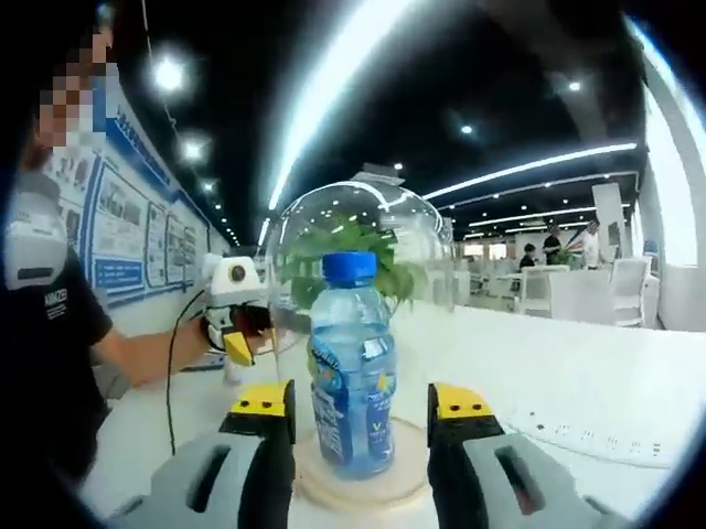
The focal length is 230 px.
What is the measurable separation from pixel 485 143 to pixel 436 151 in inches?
30.83

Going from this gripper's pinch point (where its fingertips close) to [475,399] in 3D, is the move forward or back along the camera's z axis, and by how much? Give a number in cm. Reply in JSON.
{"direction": "back", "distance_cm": 4.6}

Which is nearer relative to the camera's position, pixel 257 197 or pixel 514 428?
pixel 514 428

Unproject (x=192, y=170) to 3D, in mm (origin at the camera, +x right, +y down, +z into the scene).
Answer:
(-2954, -1759, 2977)

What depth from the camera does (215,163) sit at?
9.769ft

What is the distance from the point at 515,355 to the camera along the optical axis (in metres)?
0.423

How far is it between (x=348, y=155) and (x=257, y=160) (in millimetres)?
1436

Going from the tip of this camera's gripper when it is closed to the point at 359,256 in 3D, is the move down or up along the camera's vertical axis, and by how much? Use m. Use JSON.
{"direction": "up", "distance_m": 0.066}

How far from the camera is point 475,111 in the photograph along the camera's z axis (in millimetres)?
2077

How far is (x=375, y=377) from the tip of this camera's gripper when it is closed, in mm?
29

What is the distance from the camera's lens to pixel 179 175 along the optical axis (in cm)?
276.6

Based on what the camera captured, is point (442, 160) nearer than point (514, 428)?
No

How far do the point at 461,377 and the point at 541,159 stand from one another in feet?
13.185

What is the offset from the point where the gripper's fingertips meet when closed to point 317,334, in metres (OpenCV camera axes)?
(-0.044, -0.010, 0.032)

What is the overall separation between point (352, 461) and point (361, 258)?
6.75 inches

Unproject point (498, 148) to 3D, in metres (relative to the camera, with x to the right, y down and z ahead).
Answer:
(2.009, -1.833, 2.695)

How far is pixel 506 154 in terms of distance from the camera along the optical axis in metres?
2.789

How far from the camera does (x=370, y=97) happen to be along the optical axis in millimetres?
2073

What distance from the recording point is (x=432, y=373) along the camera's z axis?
40.7cm

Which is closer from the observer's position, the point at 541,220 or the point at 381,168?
the point at 381,168

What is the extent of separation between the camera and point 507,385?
31.0 cm

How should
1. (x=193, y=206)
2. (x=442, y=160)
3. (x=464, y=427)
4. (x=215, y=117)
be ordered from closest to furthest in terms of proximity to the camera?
1. (x=464, y=427)
2. (x=215, y=117)
3. (x=442, y=160)
4. (x=193, y=206)

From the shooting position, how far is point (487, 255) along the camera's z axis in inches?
204.63

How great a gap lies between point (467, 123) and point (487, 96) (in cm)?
57.6

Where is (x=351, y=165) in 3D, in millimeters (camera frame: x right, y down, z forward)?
(-190, -1768, 3630)

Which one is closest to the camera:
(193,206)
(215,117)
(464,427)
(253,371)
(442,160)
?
(464,427)

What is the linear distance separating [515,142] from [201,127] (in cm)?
433.4
